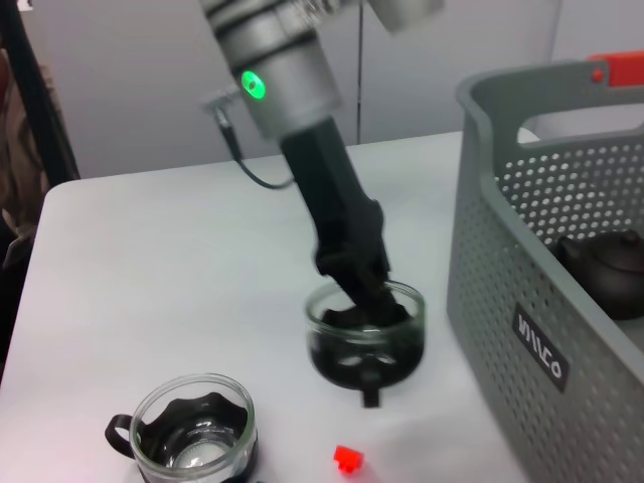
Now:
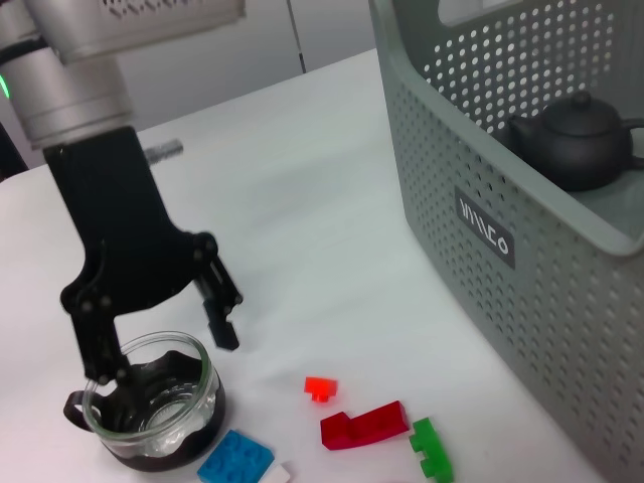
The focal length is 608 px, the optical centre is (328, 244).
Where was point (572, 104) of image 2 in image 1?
[620, 240]
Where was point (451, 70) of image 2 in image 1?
[516, 185]
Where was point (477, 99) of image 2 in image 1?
[533, 214]
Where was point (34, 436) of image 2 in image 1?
[67, 446]
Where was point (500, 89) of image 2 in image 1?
[555, 209]
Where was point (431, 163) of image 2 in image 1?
[494, 273]
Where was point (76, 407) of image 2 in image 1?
[117, 430]
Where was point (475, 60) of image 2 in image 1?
[539, 181]
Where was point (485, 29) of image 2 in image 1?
[555, 156]
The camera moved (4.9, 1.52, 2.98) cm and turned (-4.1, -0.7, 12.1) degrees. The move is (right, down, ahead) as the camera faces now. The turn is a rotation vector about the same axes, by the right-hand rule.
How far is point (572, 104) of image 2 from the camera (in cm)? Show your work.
In image 1: (620, 240)
Lens distortion: small
With the camera's turn undone = (620, 240) rotated by (4.1, 0.7, -12.1) degrees = (619, 134)
Shift in x = 619 - 572 = 47 px
Pixels from centre = 619 - 328 = 291 px
Depth = (focal length * move right - pixels from centre * move ahead) / shift = (608 * 4.9 - 291 * 2.98) / 47 = (2979.2 - 867.18) / 47 = 2112.02 / 47 = 44.9 cm
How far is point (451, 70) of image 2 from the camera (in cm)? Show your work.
In image 1: (516, 185)
Lens distortion: small
With the camera's turn undone = (516, 185) rotated by (4.1, 0.7, -12.1) degrees = (505, 101)
Shift in x = 505 - 451 = 54 px
Pixels from centre = 505 - 328 = 177 px
Depth = (focal length * move right - pixels from centre * move ahead) / shift = (608 * 4.9 - 177 * 2.98) / 54 = (2979.2 - 527.46) / 54 = 2451.74 / 54 = 45.4 cm
